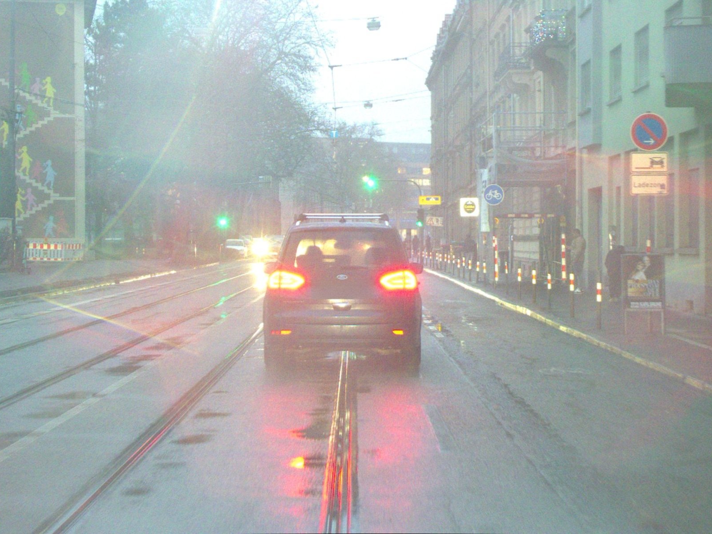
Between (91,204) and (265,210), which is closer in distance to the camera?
(265,210)

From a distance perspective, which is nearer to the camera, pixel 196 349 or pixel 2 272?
pixel 196 349

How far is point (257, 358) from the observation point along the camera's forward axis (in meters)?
16.6

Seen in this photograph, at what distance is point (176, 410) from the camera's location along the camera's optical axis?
44.9 feet

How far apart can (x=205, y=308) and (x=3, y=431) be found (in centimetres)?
488

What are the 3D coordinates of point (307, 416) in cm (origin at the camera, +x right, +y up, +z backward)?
(-53, -162, -1666)

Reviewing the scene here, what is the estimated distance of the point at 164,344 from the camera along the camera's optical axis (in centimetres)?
1669

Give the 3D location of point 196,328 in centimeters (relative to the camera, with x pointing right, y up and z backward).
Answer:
(-174, -66, -1663)

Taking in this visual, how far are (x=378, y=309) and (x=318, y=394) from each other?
44.8 inches

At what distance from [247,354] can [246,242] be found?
4.00ft

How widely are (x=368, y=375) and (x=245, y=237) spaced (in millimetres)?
2024

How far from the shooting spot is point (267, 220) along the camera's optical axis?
16.7 metres

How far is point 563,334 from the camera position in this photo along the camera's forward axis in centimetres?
2432

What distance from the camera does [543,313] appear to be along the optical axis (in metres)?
24.3

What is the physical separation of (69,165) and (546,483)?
70.8 meters

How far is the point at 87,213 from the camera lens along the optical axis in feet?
258

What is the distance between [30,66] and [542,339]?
5833 centimetres

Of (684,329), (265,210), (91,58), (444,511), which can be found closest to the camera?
(444,511)

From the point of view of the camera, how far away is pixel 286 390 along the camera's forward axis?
54.3ft

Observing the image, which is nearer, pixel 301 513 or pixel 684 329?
pixel 301 513

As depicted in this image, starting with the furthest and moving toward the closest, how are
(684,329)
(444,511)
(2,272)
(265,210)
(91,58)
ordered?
(91,58) > (2,272) > (684,329) > (265,210) > (444,511)

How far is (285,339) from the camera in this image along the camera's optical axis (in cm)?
1672

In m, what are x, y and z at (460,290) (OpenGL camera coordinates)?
(1.15, -0.26, -16.71)
